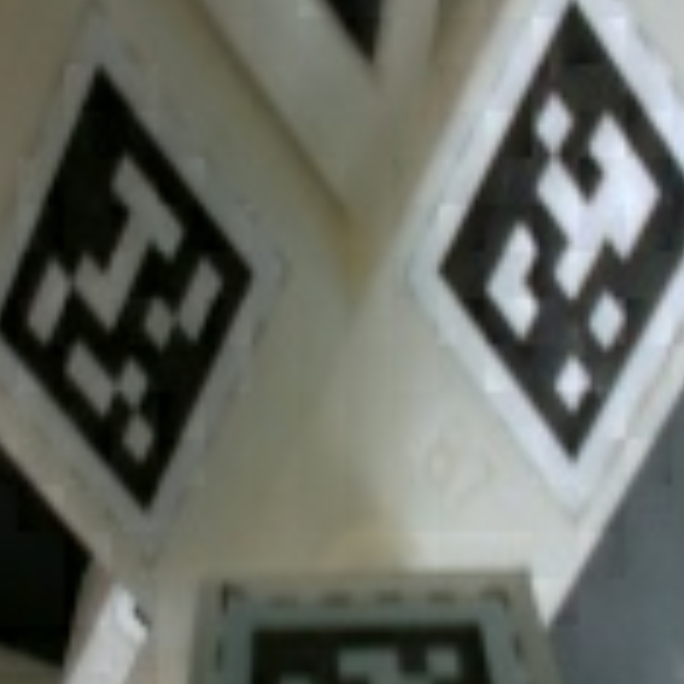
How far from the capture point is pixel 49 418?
97mm

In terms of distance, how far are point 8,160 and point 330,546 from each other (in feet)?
0.134

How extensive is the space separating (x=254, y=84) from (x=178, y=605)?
0.033 m

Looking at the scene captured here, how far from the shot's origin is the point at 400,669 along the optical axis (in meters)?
0.074

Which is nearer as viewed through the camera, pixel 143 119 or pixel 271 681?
pixel 271 681

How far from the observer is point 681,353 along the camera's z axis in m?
0.101

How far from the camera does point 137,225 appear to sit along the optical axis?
3.72 inches

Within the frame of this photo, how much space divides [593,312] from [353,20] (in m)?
0.102

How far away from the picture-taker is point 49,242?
9.4cm

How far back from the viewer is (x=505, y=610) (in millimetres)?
79

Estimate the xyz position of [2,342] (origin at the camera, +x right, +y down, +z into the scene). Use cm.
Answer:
(-3.5, 0.0, 9.5)

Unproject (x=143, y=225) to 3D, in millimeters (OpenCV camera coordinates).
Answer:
(-20, -7, 95)

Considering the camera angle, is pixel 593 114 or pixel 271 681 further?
pixel 593 114

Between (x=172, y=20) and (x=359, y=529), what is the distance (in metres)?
0.037

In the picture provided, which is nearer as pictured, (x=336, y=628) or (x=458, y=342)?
(x=336, y=628)

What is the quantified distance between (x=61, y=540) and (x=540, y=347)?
13.9 centimetres

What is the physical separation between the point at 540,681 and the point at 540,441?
30mm

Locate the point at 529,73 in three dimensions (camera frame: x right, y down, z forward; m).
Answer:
(0.019, -0.015, 0.096)

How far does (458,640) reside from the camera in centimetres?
7.6

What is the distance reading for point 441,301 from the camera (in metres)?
0.099

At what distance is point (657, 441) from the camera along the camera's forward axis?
0.211 meters
